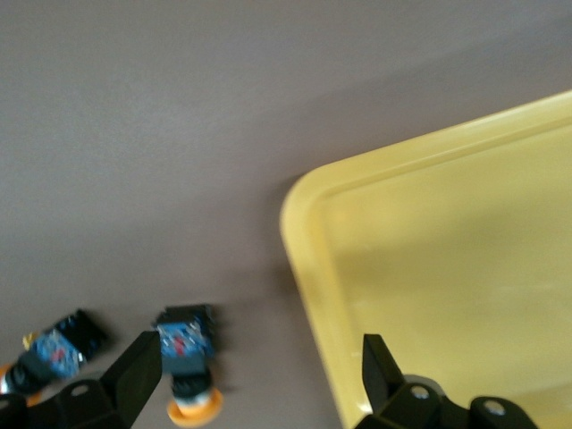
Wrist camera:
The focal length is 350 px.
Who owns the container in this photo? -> The photo can't show who owns it.
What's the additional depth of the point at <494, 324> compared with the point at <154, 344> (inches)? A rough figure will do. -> 4
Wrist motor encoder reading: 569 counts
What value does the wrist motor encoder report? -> 569 counts
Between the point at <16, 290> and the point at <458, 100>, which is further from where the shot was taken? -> point at <16, 290>
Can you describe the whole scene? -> A shallow yellow tray with rounded corners sits on a plain grey surface at the right. Two small toy-like objects with black, blue and orange parts lie at the lower left. Black gripper fingers reach in from the bottom edge.
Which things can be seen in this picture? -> A yellow tray, two small toy-like objects in black, blue and orange, a grey surface and black gripper fingers are in view.
